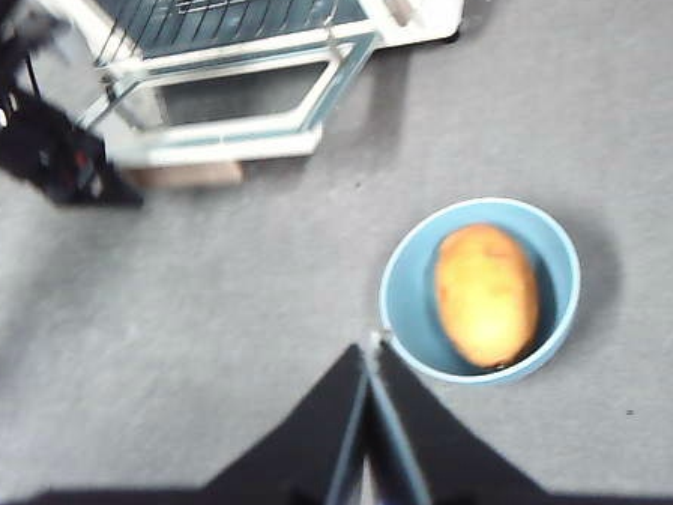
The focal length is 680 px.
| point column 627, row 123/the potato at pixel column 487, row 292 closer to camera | the potato at pixel column 487, row 292 |
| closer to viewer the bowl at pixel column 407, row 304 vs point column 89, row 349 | the bowl at pixel column 407, row 304 |
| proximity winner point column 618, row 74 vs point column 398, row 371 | point column 398, row 371 |
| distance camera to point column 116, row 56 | 0.674 m |
